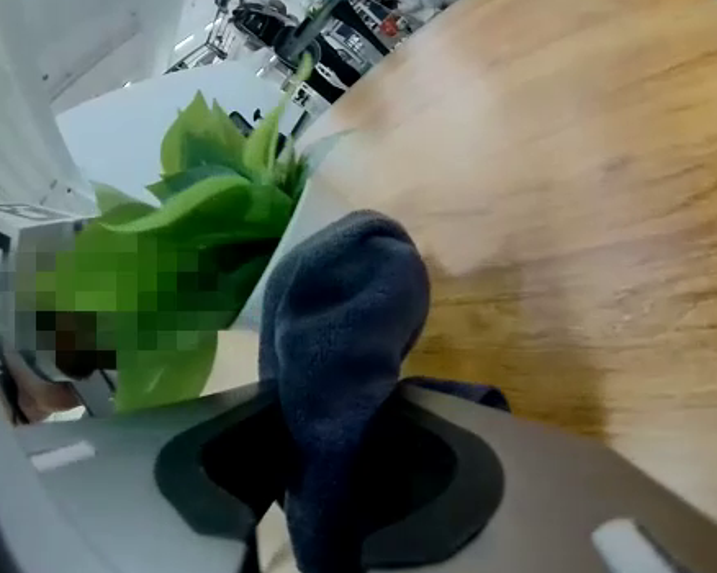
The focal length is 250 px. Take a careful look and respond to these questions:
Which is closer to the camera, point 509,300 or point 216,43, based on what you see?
point 509,300

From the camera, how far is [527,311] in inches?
4.67

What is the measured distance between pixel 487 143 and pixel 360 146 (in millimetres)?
255

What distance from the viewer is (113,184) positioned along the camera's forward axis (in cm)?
217.0

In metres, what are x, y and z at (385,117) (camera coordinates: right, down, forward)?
(0.049, -0.281, 0.358)

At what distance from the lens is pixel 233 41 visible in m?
4.464

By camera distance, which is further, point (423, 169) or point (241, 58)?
point (241, 58)

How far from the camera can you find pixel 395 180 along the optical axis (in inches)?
10.30

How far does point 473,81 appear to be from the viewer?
0.222m

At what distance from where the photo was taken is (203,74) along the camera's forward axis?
10.819 feet

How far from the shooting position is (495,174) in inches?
6.48

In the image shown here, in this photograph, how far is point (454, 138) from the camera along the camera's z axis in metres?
0.214

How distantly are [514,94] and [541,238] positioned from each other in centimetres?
16.1

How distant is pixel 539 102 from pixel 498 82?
0.074 meters

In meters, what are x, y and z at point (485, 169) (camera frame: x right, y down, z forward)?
(0.102, -0.091, 0.173)

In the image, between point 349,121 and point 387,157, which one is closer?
point 387,157

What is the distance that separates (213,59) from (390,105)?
344.26 inches
